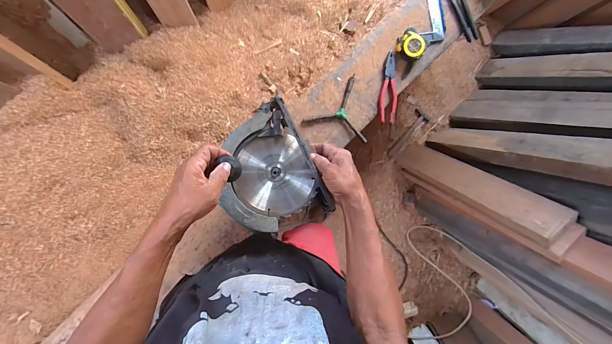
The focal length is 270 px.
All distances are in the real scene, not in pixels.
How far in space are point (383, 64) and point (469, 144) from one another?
674 mm

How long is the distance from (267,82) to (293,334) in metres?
0.811

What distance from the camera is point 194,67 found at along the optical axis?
0.842 m

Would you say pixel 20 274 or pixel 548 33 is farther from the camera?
pixel 548 33

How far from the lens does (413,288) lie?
55.41 inches

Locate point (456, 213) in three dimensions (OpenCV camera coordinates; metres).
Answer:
(0.663, 0.184, 1.196)

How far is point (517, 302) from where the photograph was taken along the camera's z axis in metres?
1.294

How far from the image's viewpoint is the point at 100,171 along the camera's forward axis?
0.751 meters

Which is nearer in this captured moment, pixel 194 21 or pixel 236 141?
pixel 236 141

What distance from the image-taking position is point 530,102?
1019mm

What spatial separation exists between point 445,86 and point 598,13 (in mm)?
582

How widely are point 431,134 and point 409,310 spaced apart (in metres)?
0.892

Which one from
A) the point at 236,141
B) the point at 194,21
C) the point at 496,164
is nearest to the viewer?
the point at 236,141

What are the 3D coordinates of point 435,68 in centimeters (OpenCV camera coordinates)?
(65.0, -52.1, 136.4)

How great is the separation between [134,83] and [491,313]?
184.6 cm

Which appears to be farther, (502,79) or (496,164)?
(502,79)

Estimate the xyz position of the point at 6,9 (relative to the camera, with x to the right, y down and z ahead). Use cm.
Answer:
(-76.1, -41.3, 69.0)

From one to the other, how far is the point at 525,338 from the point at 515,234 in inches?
28.65

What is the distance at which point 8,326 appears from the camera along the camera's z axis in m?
0.659

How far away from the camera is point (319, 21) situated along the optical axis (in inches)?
39.55

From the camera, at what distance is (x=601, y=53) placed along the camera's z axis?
3.063ft

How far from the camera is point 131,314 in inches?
14.01

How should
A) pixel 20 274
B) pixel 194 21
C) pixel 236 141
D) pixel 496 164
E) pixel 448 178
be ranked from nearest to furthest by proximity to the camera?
pixel 236 141 → pixel 20 274 → pixel 194 21 → pixel 496 164 → pixel 448 178
